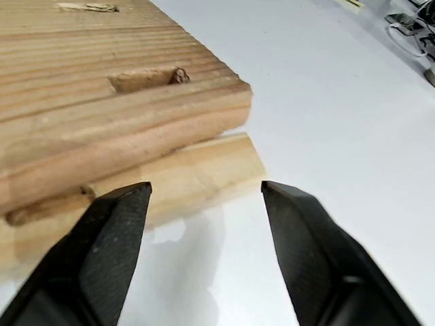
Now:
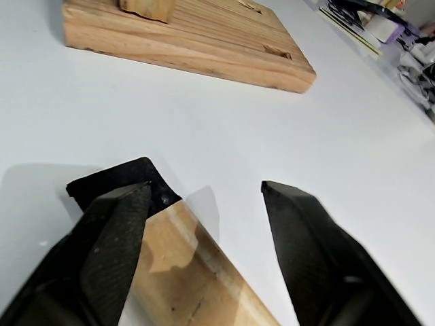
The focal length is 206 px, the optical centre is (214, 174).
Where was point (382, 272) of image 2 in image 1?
on the gripper
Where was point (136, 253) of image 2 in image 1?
on the gripper
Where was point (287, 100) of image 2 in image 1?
hidden
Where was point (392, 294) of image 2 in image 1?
on the gripper
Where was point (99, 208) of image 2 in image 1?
on the gripper
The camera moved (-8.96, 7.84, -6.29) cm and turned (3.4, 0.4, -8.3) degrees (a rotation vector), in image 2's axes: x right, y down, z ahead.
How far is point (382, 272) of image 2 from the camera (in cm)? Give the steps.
In image 1: it moves with the camera, so can't triangulate
Depth: about 5.5 cm
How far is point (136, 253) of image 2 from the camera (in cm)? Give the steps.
In image 1: it moves with the camera, so can't triangulate
Depth: about 7.9 cm
